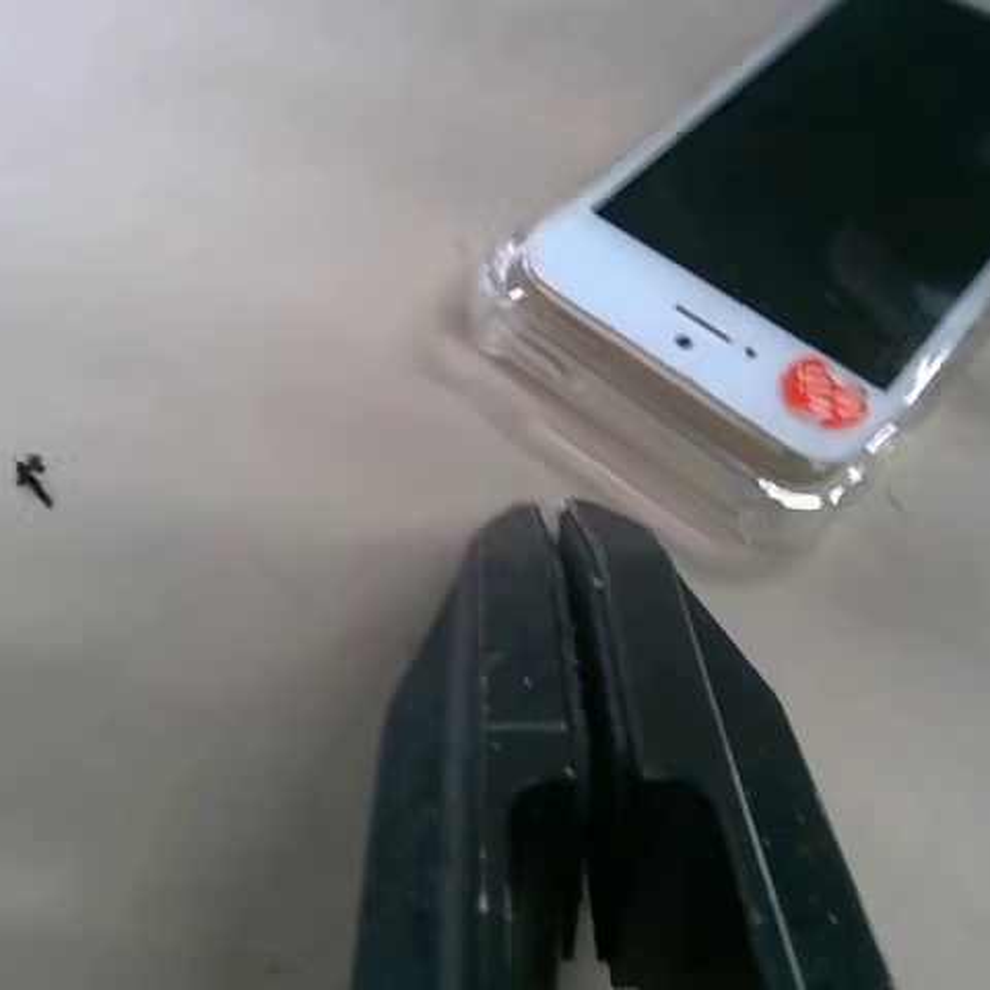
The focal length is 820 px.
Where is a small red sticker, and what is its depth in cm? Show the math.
Location: (823, 394)
Opposite edges: (788, 370), (856, 423)
Span in the image = sqrt((856 - 788)^2 + (423 - 370)^2) = 86 px
True span ≈ 1.1 cm
Depth = focal length * true span / span in the image = 820 * 1.1 / 86 = 10.5 cm
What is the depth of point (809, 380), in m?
0.11
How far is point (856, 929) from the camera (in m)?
0.05
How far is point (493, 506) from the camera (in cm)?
10.8
